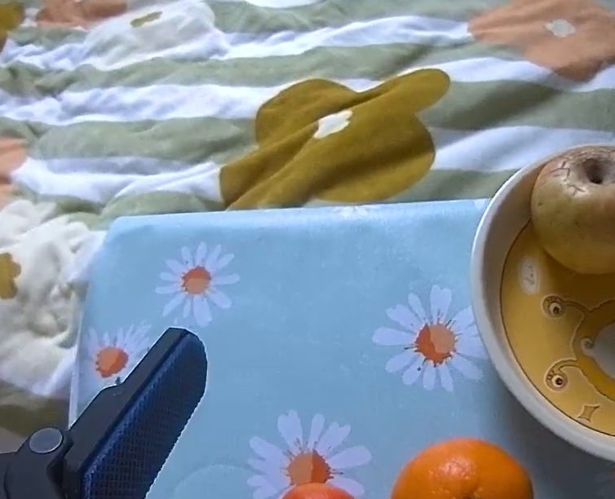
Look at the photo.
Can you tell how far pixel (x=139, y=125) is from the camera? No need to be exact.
I'd say 26 inches.
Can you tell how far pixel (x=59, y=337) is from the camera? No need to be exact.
I'd say 21 inches.
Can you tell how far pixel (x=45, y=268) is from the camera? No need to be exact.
I'd say 22 inches.
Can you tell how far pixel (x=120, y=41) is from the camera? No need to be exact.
I'd say 31 inches.
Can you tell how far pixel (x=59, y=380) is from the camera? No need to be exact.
I'd say 20 inches.
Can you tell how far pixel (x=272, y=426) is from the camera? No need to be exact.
I'd say 10 inches.
